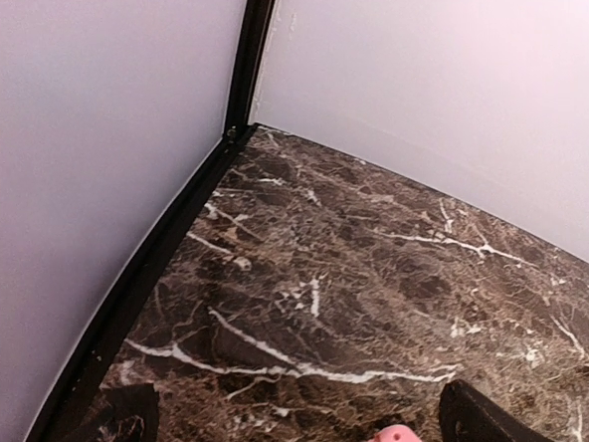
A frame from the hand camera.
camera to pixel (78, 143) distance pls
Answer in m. That's 0.187 m.
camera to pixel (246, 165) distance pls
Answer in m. That's 0.403 m.
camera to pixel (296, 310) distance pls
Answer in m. That's 0.284 m.
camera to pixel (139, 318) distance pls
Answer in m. That's 0.240 m.
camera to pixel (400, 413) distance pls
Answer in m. That's 0.235 m.
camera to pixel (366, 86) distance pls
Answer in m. That's 0.437 m.
